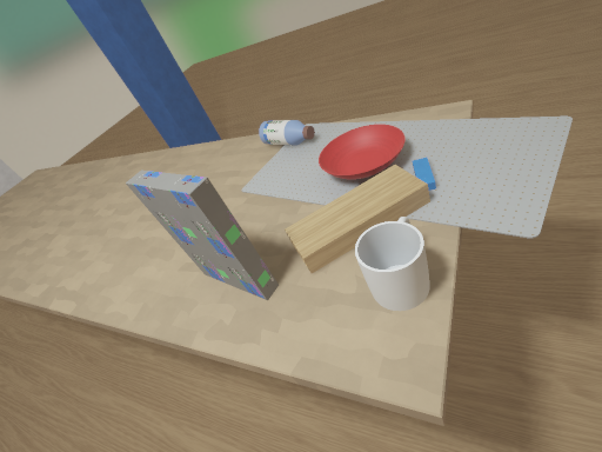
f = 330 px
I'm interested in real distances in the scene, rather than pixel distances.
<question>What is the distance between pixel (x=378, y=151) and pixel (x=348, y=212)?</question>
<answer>about 214 millimeters</answer>
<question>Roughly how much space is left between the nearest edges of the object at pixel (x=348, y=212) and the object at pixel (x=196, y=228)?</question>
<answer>about 51 millimeters</answer>
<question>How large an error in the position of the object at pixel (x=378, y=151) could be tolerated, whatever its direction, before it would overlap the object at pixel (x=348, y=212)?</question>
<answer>about 14 millimeters</answer>
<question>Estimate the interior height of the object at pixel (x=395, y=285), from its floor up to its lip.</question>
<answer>about 78 millimeters</answer>
